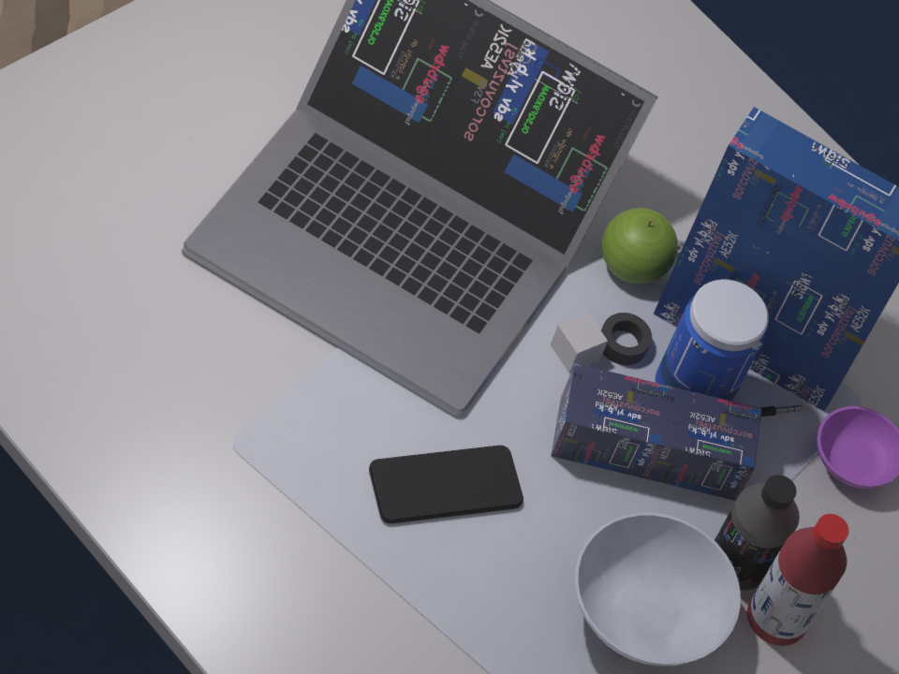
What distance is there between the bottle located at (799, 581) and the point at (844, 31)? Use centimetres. 176 cm
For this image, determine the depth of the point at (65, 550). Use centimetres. 329 cm
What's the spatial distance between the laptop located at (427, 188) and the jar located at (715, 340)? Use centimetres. 37 cm
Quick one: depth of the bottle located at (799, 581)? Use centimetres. 241 cm
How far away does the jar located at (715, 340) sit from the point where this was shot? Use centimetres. 252 cm
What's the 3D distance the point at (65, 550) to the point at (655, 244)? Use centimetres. 100 cm
